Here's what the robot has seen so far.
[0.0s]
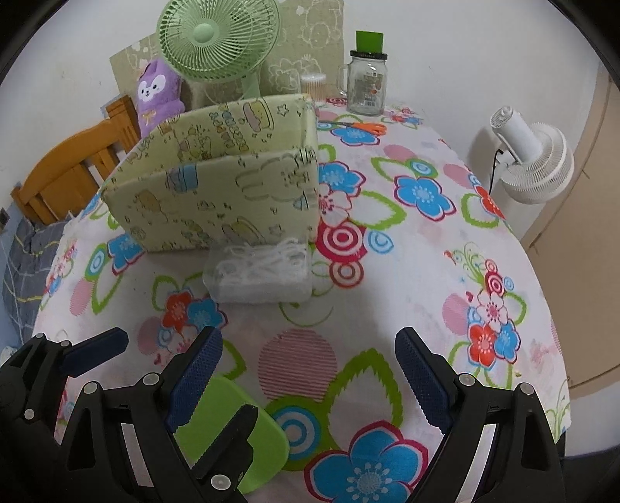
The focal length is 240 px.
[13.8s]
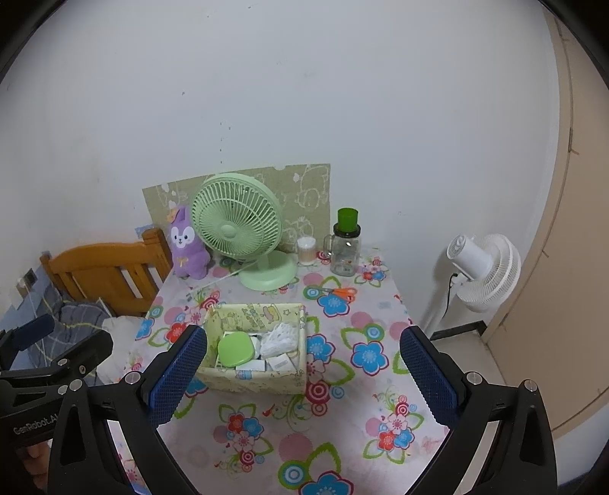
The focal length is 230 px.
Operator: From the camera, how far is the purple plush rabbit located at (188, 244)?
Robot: ~62.6 centimetres
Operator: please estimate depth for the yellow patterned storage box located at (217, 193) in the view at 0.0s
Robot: ~16.2 centimetres
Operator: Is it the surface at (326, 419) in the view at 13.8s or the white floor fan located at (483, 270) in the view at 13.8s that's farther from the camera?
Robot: The white floor fan located at (483, 270) in the view at 13.8s
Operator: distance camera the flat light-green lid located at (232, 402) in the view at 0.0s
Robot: ~14.0 centimetres
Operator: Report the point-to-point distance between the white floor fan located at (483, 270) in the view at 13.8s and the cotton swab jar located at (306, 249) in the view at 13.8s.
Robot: ~59.0 centimetres
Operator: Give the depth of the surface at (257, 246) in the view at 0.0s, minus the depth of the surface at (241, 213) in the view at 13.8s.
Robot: -23.4 centimetres
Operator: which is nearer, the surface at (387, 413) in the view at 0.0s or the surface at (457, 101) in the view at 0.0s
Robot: The surface at (387, 413) in the view at 0.0s
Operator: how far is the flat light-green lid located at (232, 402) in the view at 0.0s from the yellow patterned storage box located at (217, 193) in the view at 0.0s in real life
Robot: ~15.1 centimetres
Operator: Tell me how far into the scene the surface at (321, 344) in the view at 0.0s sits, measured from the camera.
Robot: ~16.8 centimetres
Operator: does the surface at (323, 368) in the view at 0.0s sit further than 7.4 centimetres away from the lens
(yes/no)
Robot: Yes
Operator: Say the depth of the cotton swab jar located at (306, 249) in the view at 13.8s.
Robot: ~67.0 centimetres
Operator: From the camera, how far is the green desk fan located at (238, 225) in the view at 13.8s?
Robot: ~45.8 centimetres
